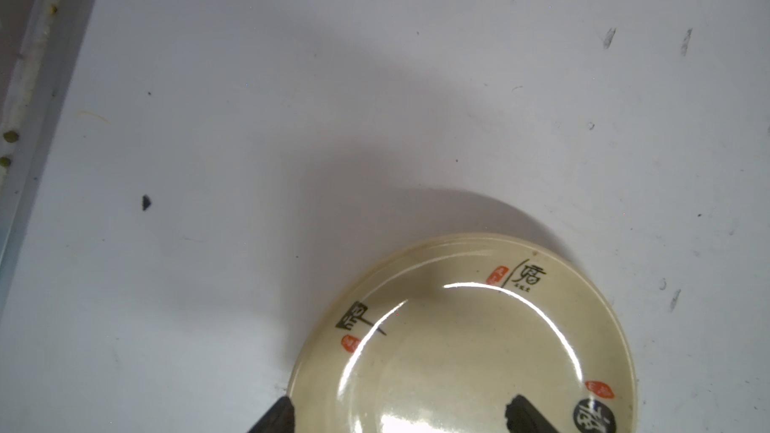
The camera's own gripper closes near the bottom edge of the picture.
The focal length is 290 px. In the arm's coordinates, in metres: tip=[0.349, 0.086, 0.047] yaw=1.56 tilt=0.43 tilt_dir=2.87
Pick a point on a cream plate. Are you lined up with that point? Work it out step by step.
Cream plate: at (473, 321)
Going straight down, the gripper lands at: (388, 362)
Error right in the picture ~ 0.041 m
Error up in the picture ~ 0.016 m
Picture right, in the arm's axes = (cos(yaw), sin(yaw)) = (cos(1.56), sin(1.56)) = (0.011, 1.000)
Picture up, in the arm's axes = (-sin(yaw), cos(yaw)) = (-1.000, 0.011)
Move = error right * picture right + error up * picture up = 0.041 * (0.011, 1.000) + 0.016 * (-1.000, 0.011) = (-0.016, 0.041) m
New position = tip + move = (0.349, 0.086) + (-0.016, 0.041) = (0.333, 0.127) m
Distance to move = sqrt((-0.016)**2 + 0.041**2) = 0.044 m
Lined up (within 0.02 m)? 0.044 >= 0.02, so no
